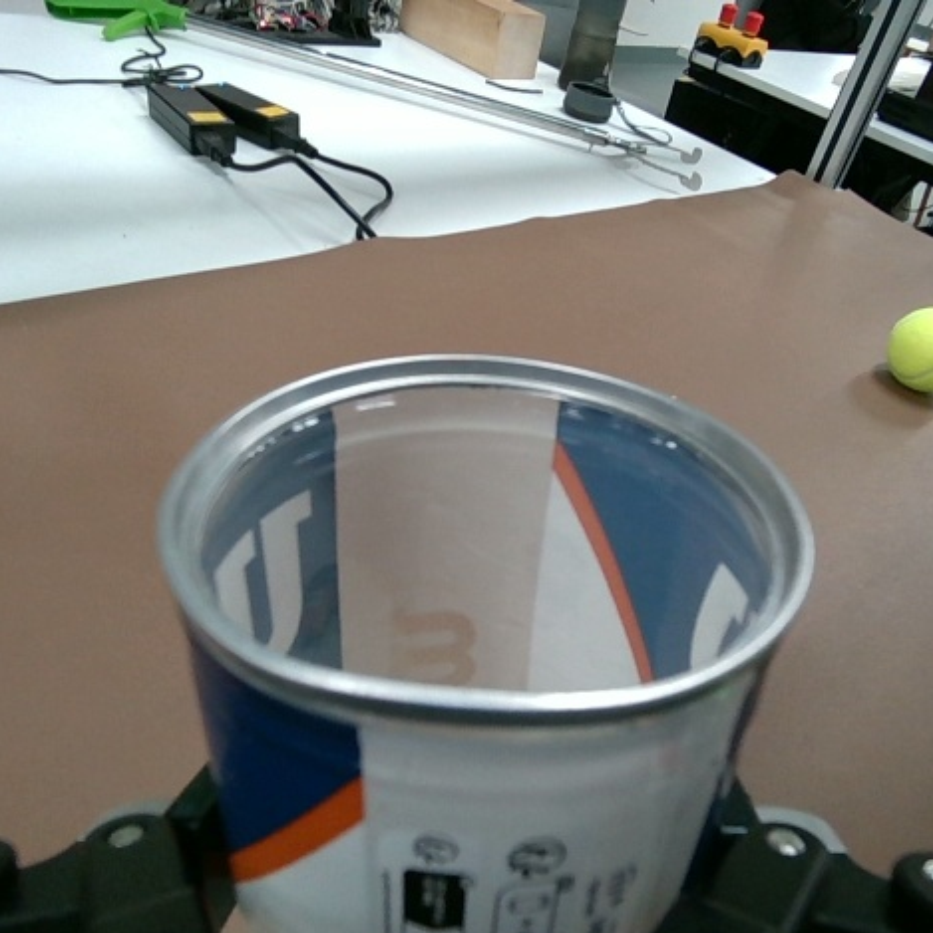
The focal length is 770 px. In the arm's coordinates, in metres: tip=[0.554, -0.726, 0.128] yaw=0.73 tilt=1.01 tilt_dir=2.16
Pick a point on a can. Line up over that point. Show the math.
Can: pixel (488, 595)
Where the gripper would land: below the picture
Offset right in the picture: about -0.005 m
Offset up in the picture: about 0.022 m
Picture right, in the arm's axes = (cos(yaw), sin(yaw)) = (cos(0.73), sin(0.73)) = (0.745, 0.667)
Picture up, in the arm's axes = (-sin(yaw), cos(yaw)) = (-0.667, 0.745)
Move = offset right * picture right + offset up * picture up = -0.005 * (0.745, 0.667) + 0.022 * (-0.667, 0.745) = (-0.018, 0.013) m
Target = tip + move = (0.554, -0.726) + (-0.018, 0.013) = (0.536, -0.713) m
Distance to move = sqrt((-0.018)^2 + 0.013^2) = 0.022 m
Lined up before moving (within 0.02 m)? 0.022 >= 0.02, so no
